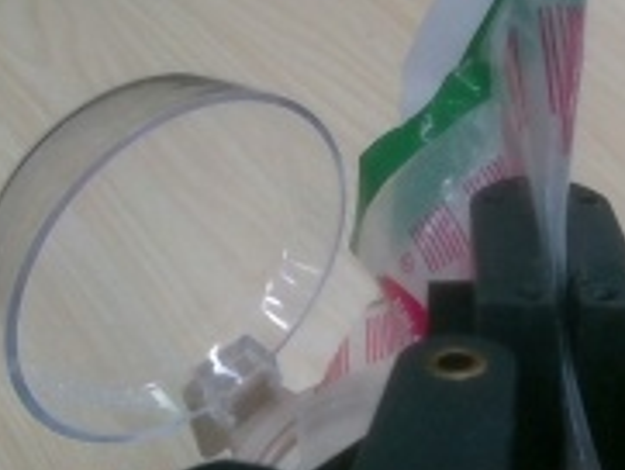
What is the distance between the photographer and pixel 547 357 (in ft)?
0.256

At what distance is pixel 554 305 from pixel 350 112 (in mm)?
319

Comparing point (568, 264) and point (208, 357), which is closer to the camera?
point (568, 264)

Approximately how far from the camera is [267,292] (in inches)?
7.40

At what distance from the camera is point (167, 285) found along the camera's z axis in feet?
1.091

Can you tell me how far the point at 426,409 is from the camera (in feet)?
0.210

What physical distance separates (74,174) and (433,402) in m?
0.087

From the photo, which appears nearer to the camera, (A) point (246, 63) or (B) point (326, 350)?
(B) point (326, 350)

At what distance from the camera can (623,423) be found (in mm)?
69

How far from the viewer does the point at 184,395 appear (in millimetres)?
183

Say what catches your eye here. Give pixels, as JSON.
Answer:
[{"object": "clear round lid", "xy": [160, 254]}, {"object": "glossy plastic bag", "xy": [492, 98]}]

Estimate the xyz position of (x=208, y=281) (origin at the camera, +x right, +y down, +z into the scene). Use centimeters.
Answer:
(-4.2, 1.9, 33.3)

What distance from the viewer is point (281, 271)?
18.6 cm

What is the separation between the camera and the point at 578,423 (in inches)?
2.98

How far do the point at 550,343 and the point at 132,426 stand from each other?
11.4cm

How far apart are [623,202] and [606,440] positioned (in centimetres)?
30.7

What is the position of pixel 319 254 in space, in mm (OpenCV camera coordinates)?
(2, 4, 183)

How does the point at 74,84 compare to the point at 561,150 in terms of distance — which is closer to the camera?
the point at 561,150
